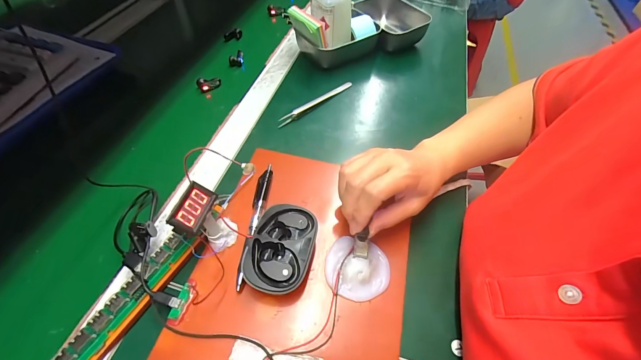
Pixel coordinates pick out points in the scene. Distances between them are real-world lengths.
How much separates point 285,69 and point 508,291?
17.57 inches

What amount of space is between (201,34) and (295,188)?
3.335 feet

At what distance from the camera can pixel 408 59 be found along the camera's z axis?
554mm

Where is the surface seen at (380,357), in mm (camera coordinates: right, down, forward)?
(52, 152, 259)

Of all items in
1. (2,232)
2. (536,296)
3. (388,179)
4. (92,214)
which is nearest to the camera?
(536,296)

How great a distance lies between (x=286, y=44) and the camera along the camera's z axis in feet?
1.848

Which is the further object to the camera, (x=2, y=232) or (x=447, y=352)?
(x=2, y=232)

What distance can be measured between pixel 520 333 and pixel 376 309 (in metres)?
0.113

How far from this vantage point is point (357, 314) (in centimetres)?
27.6

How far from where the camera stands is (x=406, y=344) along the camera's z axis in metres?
0.275

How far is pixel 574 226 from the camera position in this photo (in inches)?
8.20

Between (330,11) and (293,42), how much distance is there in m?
0.138

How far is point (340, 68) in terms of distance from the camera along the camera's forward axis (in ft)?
1.704

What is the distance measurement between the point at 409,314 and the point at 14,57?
0.597 m

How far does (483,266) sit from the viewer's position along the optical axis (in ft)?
0.804

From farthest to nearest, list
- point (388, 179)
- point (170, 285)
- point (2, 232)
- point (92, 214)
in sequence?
point (2, 232) > point (92, 214) > point (170, 285) > point (388, 179)

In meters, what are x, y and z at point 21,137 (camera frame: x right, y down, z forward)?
(-0.387, -0.055, 0.393)

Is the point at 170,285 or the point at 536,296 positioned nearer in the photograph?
the point at 536,296

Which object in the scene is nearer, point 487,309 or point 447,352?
point 487,309

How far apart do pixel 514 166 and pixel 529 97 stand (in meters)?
0.123

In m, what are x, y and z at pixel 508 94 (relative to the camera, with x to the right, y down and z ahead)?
(0.233, -0.106, 0.375)

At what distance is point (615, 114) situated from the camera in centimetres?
21.1

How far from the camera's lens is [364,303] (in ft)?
0.920
